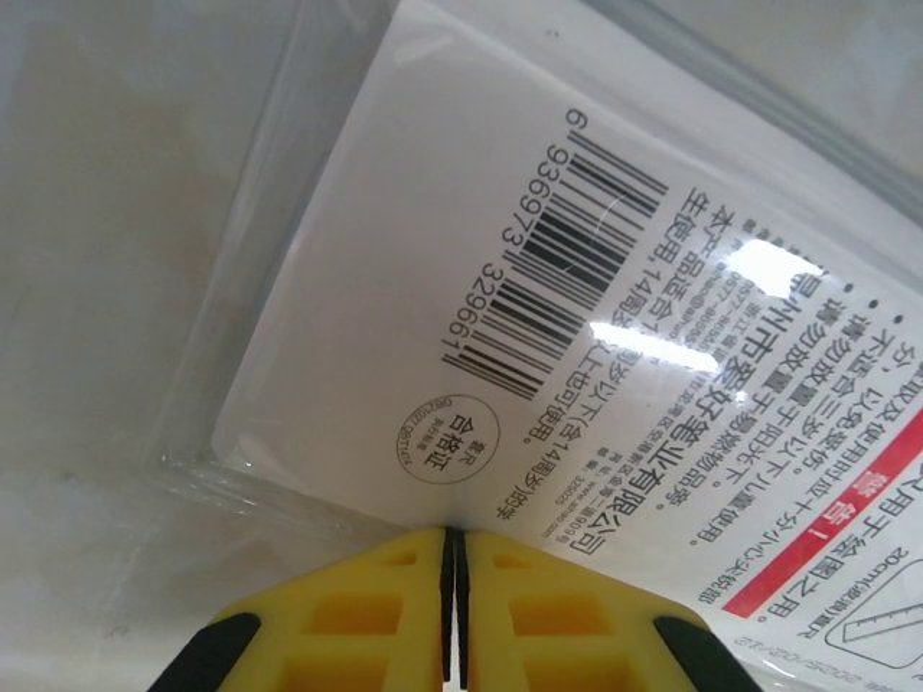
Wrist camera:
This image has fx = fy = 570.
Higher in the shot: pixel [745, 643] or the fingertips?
The fingertips are higher in the shot.
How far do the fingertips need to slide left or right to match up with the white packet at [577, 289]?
0.7 in right, roughly.
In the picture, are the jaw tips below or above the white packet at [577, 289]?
The jaw tips appear below the white packet at [577, 289] in the picture.
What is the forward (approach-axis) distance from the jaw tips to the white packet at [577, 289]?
About 0.4 in along the axis.
